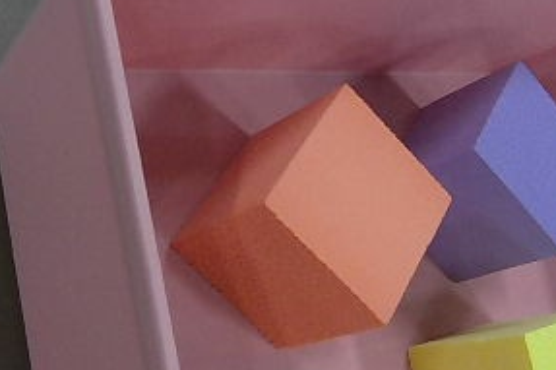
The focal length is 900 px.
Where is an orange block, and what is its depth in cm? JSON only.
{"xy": [314, 231], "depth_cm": 29.3}
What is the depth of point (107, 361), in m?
0.236
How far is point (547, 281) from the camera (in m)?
0.453
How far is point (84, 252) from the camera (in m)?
0.244
